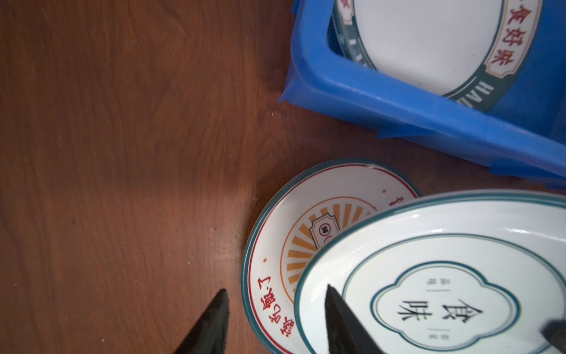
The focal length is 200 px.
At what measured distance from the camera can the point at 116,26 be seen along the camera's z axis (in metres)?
0.148

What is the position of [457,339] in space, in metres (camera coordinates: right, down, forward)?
(0.129, 0.104, 0.142)

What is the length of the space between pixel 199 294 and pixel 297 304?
0.337 ft

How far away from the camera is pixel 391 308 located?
136 mm

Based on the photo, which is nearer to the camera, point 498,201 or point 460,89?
point 498,201

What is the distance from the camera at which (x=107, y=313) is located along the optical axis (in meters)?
0.173

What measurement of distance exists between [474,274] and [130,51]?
27.6cm

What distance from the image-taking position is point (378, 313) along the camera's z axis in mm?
138

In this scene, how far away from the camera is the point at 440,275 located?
4.81 inches

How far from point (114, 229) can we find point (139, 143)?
0.070 metres

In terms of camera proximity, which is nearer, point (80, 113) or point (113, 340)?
point (80, 113)

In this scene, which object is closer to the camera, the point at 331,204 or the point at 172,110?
the point at 172,110

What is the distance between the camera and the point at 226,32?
16.3 cm

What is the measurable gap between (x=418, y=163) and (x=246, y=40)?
0.679ft

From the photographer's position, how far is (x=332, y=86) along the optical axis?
0.286ft

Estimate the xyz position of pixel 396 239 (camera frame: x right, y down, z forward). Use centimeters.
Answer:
(6.7, 2.9, 11.2)

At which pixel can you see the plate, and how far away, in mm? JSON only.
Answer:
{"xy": [444, 276], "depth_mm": 122}

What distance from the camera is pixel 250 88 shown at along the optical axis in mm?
172
